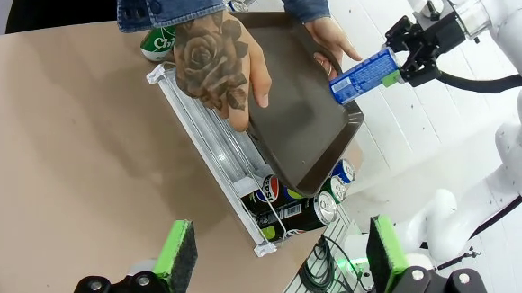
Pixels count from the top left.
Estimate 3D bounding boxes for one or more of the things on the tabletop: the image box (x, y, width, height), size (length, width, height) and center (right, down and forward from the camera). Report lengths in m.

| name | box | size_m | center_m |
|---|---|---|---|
| white wire rack | [147, 64, 137, 193] | [0.376, 0.135, 0.046] | [-0.055, 0.007, 0.589] |

